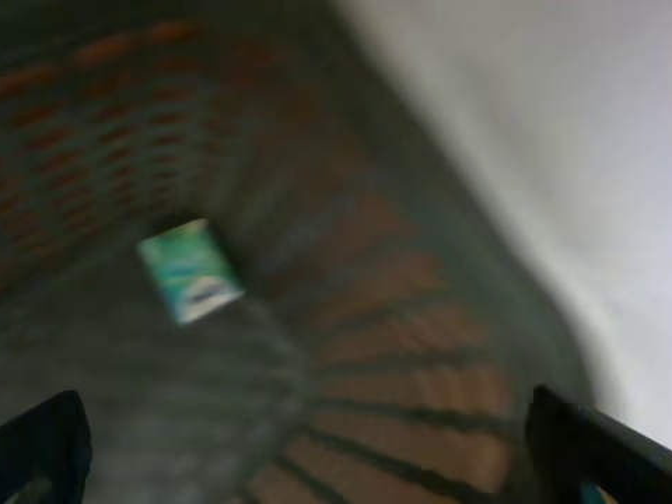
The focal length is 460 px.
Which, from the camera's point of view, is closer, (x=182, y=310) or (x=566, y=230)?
(x=182, y=310)

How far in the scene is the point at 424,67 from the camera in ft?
1.530

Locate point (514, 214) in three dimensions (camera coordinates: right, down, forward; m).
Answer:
(0.182, -0.038, 0.476)

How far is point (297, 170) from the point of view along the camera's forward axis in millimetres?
408

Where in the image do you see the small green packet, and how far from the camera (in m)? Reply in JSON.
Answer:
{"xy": [191, 270], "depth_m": 0.382}

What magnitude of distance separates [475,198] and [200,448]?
360mm

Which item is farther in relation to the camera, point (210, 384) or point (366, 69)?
point (366, 69)

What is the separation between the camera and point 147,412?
35.0 centimetres

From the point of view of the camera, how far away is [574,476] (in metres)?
0.082

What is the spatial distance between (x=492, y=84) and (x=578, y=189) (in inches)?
4.84

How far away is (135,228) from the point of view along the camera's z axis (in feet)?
1.230

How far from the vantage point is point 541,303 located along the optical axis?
49.6 cm

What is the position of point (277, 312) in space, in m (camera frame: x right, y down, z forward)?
(-0.053, 0.054, 0.405)

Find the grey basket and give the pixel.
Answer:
(423, 378)

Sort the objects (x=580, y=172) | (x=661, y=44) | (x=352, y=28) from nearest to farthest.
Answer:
(x=661, y=44), (x=580, y=172), (x=352, y=28)

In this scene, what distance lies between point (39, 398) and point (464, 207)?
421 millimetres

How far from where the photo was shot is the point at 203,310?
380mm

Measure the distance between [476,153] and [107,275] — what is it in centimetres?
37.1

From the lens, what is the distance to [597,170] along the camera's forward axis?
1.273ft
